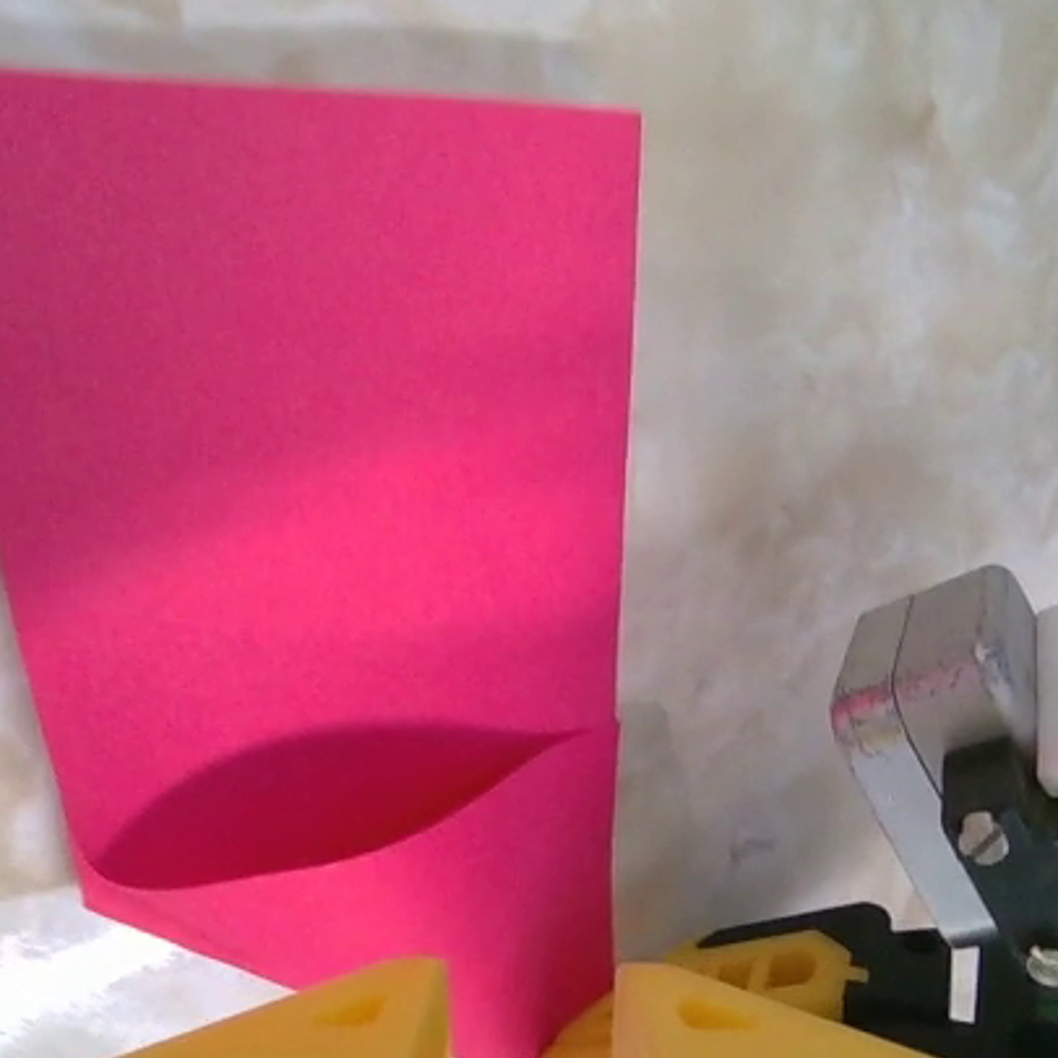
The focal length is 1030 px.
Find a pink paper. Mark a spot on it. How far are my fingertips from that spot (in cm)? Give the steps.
Where the fingertips would meet: pixel (533, 1008), depth ~ 9.4 cm
Pink paper: pixel (295, 340), depth ~ 14.0 cm
Forward = object depth - fingertip depth = 14.0 - 9.4 = 4.6 cm
Right of the fingertips ~ -3.2 cm
Down from the fingertips ~ -7.5 cm
Total distance = sqrt(forward**2 + right**2 + down**2) = sqrt(4.6**2 + (-3.2)**2 + (-7.5)**2) = 9.4 cm
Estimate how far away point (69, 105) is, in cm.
11.8
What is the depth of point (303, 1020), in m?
0.077
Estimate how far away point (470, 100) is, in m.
0.147
